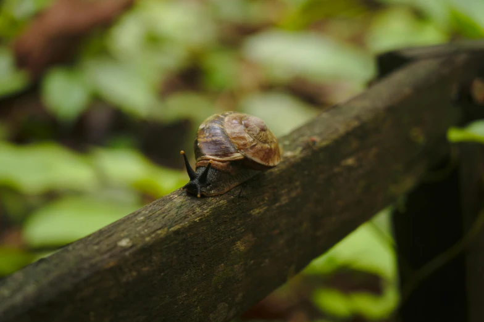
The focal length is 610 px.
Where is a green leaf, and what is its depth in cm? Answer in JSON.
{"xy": [307, 57], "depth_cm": 44.9}
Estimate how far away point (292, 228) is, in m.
0.159
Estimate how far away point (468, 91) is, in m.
0.214
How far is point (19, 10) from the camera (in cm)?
33.5
